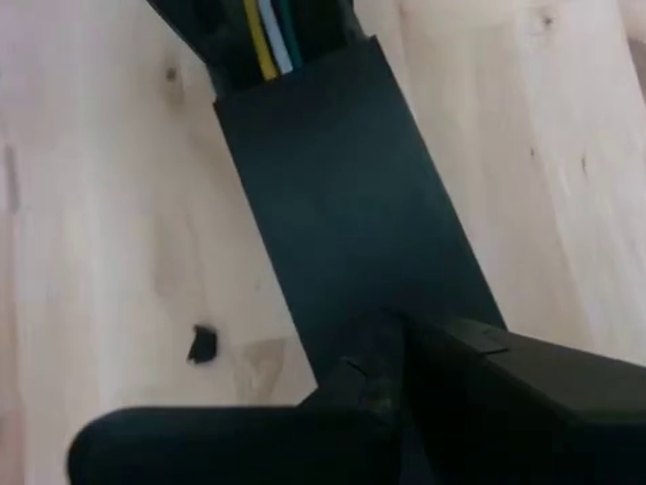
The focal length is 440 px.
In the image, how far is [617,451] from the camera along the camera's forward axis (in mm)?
34

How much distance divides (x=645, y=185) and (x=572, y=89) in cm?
4.6

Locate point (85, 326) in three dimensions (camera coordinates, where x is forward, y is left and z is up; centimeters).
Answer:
(17.1, 8.9, -3.2)

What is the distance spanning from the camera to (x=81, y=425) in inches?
6.54

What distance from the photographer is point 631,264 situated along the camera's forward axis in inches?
5.87

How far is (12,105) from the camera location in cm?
18.9

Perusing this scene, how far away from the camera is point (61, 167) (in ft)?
0.60

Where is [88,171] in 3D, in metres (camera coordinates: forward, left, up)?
(0.181, 0.092, 0.028)

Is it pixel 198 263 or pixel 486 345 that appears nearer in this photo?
pixel 486 345

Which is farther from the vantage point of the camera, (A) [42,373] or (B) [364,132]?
(A) [42,373]

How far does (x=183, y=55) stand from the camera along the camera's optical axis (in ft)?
0.60

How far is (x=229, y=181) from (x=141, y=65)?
63mm

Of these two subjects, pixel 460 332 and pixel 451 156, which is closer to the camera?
pixel 460 332

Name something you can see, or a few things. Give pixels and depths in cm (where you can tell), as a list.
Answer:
- cables (271, 28)
- flat black lid (333, 190): 11.5 cm
- small black scrap (203, 342): 16.0 cm

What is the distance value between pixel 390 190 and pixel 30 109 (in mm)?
161

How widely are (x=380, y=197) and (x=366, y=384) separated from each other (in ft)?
0.19

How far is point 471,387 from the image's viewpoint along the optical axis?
61 millimetres

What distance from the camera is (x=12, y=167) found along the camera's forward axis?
0.18 metres
